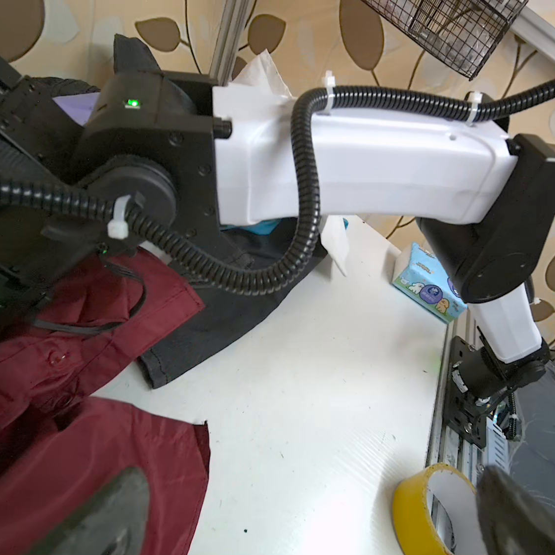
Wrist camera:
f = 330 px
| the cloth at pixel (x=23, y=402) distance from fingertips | 213 mm |
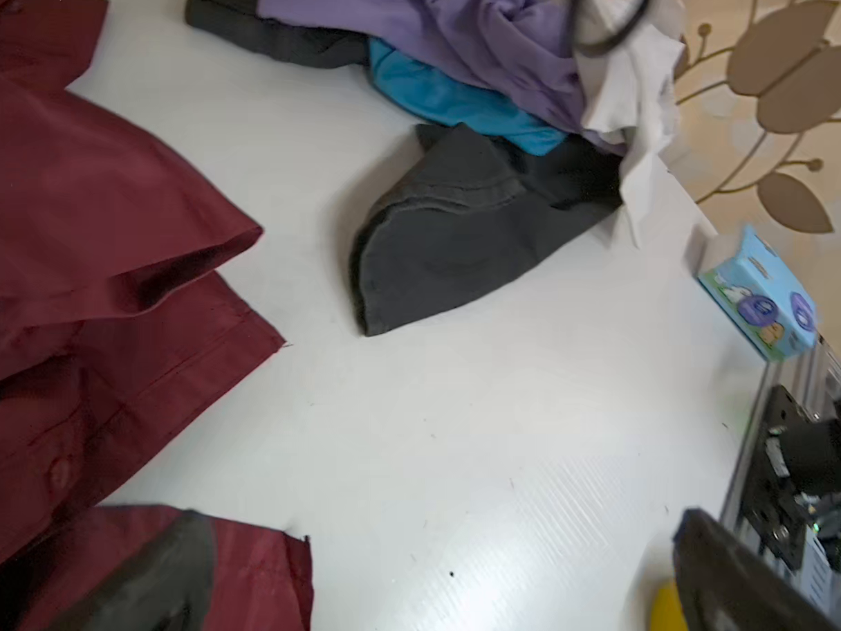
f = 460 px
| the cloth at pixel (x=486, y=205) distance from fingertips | 305 mm |
